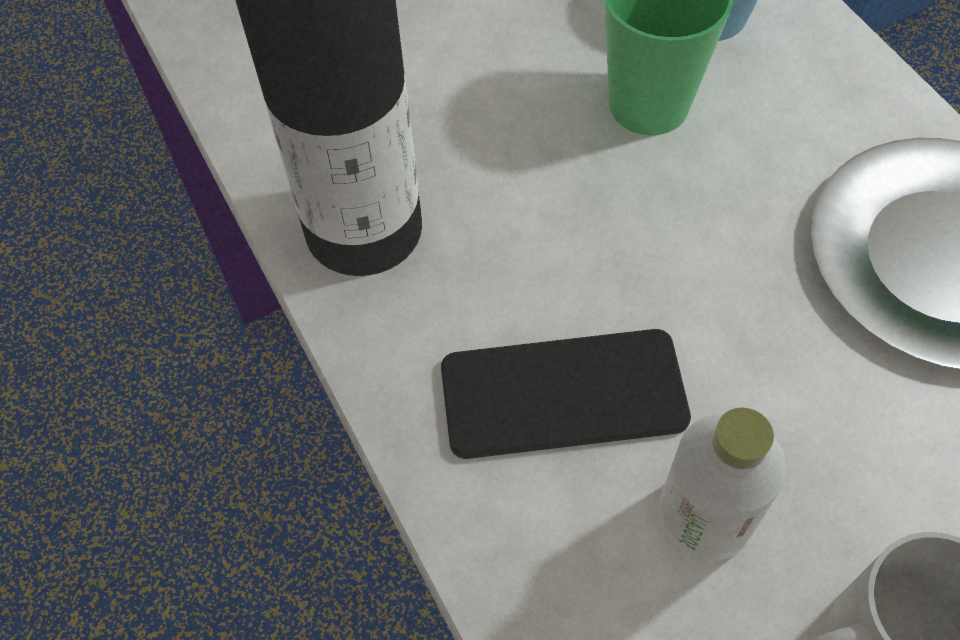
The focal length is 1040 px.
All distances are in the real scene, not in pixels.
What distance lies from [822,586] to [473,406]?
0.802 ft

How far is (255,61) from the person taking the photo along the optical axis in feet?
1.96

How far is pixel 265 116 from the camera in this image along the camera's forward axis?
0.83 m

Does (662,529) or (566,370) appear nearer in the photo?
(662,529)

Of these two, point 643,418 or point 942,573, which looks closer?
point 942,573

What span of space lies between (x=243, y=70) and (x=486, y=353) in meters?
0.34

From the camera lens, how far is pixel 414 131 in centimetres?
82.3

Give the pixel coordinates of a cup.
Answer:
(659, 64)

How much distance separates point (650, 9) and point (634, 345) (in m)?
0.27

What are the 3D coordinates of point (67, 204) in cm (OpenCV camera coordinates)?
(-68.8, -19.3, 173.6)

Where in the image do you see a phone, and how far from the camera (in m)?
(563,393), 0.695 m

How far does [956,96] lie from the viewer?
1.81 m

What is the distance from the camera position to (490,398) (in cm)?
69.5

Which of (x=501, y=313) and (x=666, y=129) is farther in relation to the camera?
(x=666, y=129)

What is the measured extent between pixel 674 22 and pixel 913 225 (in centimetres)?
23.4

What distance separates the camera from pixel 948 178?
778mm

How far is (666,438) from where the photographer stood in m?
0.69

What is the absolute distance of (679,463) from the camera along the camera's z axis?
58.2cm

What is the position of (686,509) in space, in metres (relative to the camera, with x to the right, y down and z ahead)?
(0.118, 0.108, 0.595)
